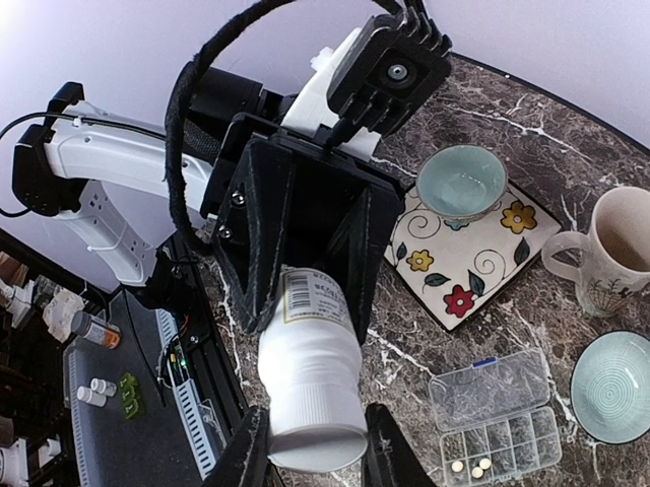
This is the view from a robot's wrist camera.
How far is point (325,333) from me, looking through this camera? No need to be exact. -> The camera is 10 cm from point (325,333).
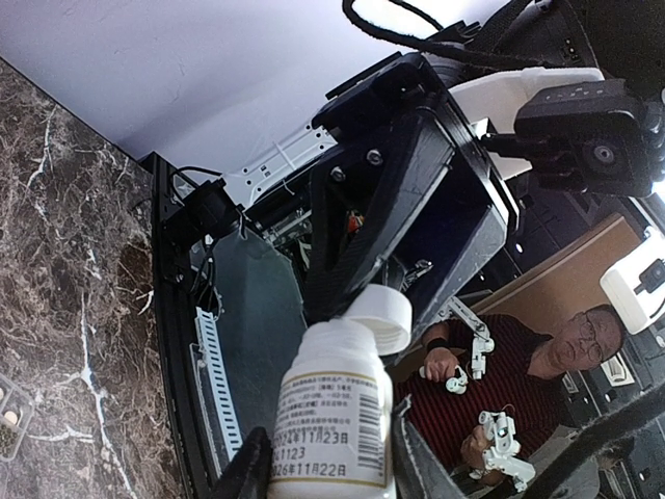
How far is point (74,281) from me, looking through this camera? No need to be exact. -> The camera is 35 cm from point (74,281).
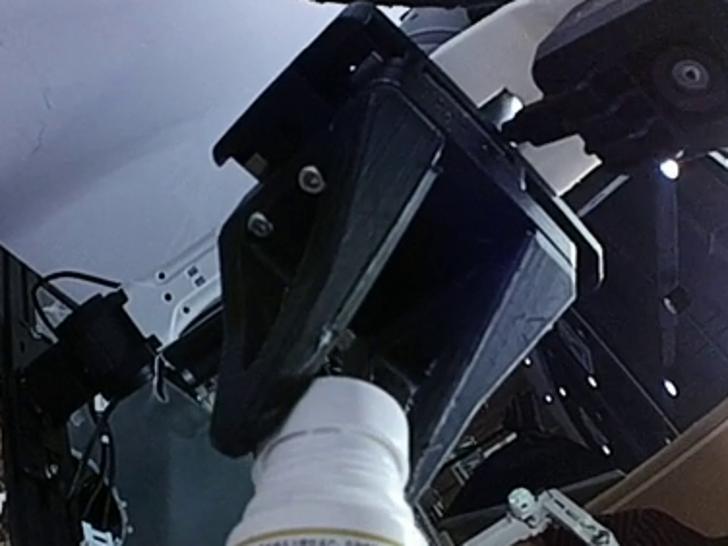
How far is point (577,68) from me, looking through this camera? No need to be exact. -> The camera is 13 cm from point (577,68).
